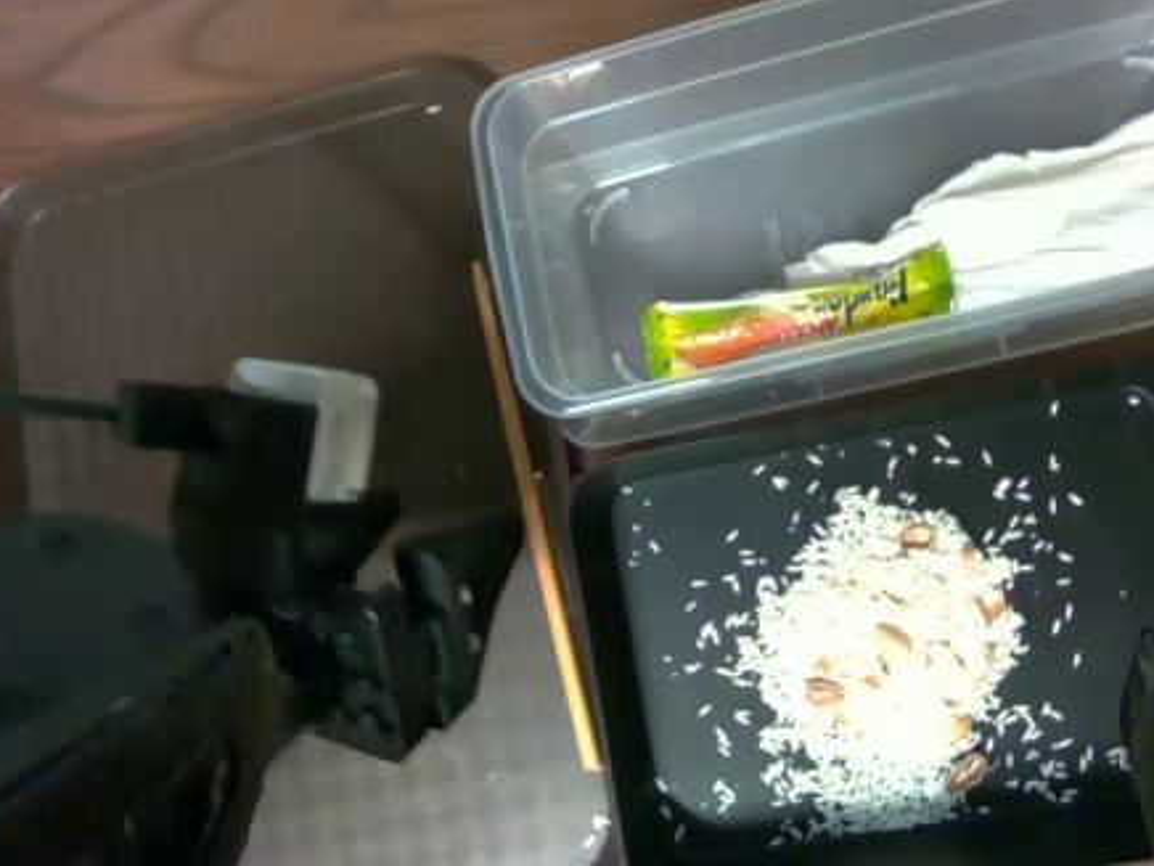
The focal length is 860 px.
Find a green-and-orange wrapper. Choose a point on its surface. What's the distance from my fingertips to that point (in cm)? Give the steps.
Where the fingertips would meet: at (686, 701), depth ~ 9.5 cm
Green-and-orange wrapper: at (700, 335), depth ~ 37.1 cm
Forward = object depth - fingertip depth = 37.1 - 9.5 = 27.6 cm
Right of the fingertips ~ 0.5 cm
Down from the fingertips ~ -5.7 cm
Straight-line distance = sqrt(forward**2 + right**2 + down**2) = sqrt(27.6**2 + 0.5**2 + (-5.7)**2) = 28.2 cm
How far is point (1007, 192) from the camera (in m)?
0.365
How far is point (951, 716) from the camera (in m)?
0.360
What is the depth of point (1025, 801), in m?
0.353
